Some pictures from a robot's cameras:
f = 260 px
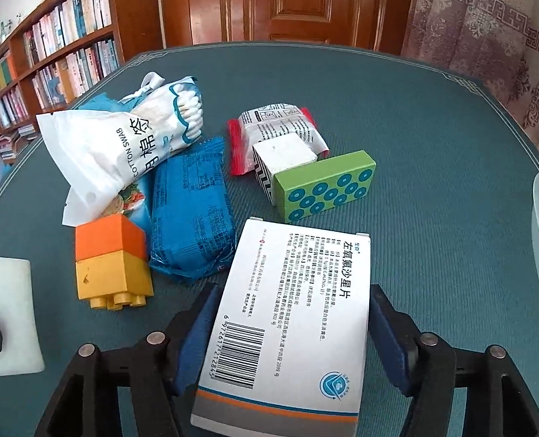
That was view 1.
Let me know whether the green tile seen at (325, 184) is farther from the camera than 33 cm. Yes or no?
No.
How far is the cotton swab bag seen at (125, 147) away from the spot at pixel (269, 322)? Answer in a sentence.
Going straight from the cotton swab bag seen at (125, 147) to the spot at pixel (269, 322) covers 11.7 cm.
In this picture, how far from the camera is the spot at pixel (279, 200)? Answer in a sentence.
Measured from the camera, the spot at pixel (279, 200) is 14.4 cm away.
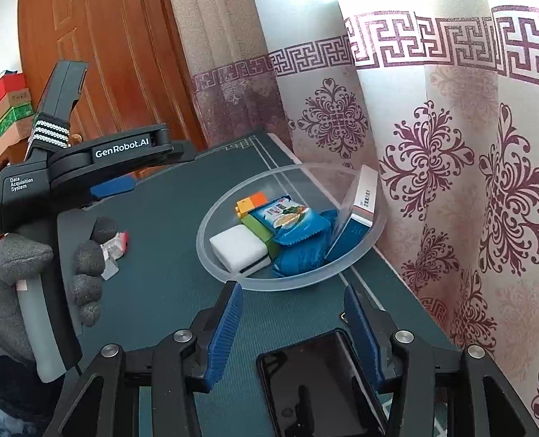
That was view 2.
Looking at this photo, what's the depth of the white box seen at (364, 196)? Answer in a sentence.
In camera coordinates, the white box seen at (364, 196) has a depth of 22.8 cm.
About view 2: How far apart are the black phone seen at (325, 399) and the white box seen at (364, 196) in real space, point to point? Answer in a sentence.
The Euclidean distance from the black phone seen at (325, 399) to the white box seen at (364, 196) measures 17.9 cm.
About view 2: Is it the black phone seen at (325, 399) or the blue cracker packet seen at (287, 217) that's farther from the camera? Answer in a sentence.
Looking at the black phone seen at (325, 399) and the blue cracker packet seen at (287, 217), the one further back is the blue cracker packet.
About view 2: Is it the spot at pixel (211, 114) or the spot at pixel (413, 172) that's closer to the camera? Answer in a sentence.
Of the two, the spot at pixel (211, 114) and the spot at pixel (413, 172), the one nearest the camera is the spot at pixel (413, 172).
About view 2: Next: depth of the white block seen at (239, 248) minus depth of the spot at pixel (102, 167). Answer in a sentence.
The range offset of the white block seen at (239, 248) beyond the spot at pixel (102, 167) is 14.2 cm.
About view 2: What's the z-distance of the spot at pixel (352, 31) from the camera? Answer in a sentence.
The camera is separated from the spot at pixel (352, 31) by 15.9 cm.
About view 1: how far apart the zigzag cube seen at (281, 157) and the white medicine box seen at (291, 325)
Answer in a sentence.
The distance of the zigzag cube seen at (281, 157) from the white medicine box seen at (291, 325) is about 9.1 cm.
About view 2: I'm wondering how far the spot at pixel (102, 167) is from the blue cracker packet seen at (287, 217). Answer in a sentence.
The real-world distance between the blue cracker packet seen at (287, 217) and the spot at pixel (102, 167) is approximately 18.3 cm.
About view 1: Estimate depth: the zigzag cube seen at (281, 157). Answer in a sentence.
The camera sees the zigzag cube seen at (281, 157) at a depth of 14.3 cm.
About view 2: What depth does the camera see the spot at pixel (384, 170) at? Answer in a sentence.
The depth at the spot at pixel (384, 170) is 21.3 cm.
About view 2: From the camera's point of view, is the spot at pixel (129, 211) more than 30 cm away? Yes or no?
Yes.
